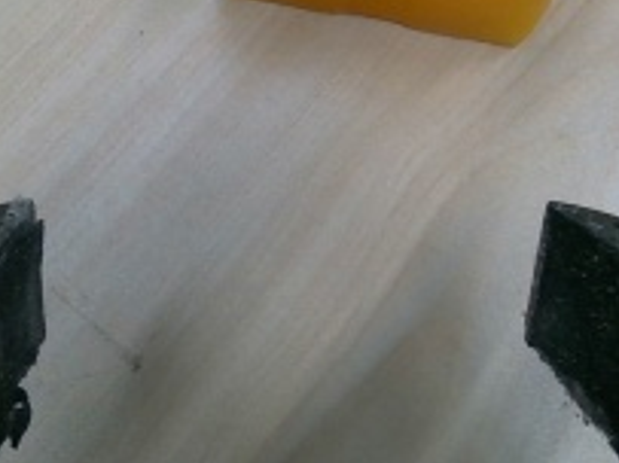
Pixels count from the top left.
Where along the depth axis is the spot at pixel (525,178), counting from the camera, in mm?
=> 138 mm
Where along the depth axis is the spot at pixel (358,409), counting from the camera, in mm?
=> 126 mm
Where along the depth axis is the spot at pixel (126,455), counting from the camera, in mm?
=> 121 mm
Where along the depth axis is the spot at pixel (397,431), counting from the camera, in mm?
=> 125 mm
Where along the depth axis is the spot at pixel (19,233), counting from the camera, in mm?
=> 82 mm
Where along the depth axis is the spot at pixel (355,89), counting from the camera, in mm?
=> 141 mm
